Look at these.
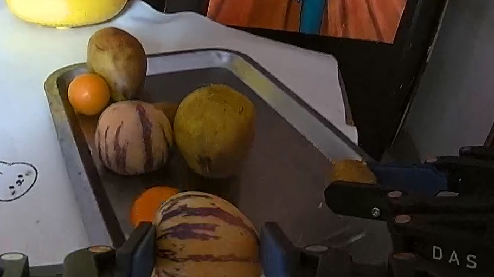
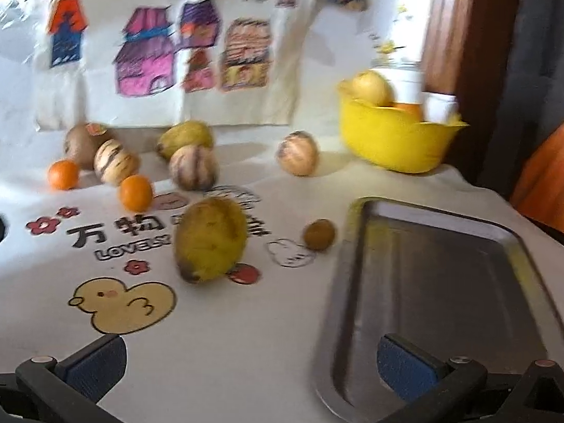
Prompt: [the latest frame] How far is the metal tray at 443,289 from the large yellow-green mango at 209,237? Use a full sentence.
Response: The vector from the metal tray at 443,289 to the large yellow-green mango at 209,237 has a length of 0.202 meters.

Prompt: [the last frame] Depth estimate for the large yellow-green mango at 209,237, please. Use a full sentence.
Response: The range from the camera to the large yellow-green mango at 209,237 is 0.257 meters.

